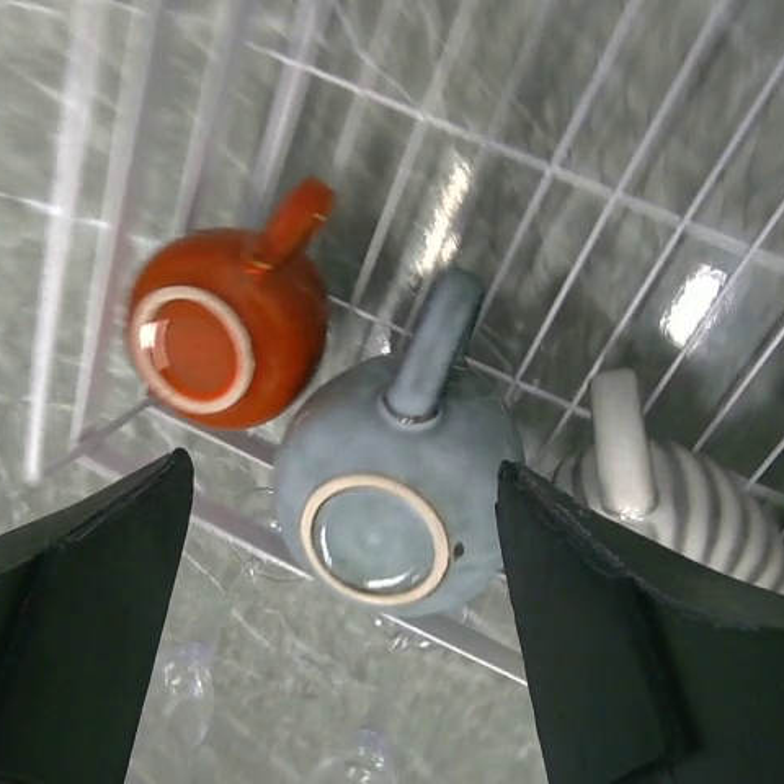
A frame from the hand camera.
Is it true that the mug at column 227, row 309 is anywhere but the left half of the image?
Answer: No.
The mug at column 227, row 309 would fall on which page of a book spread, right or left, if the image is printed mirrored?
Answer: Right.
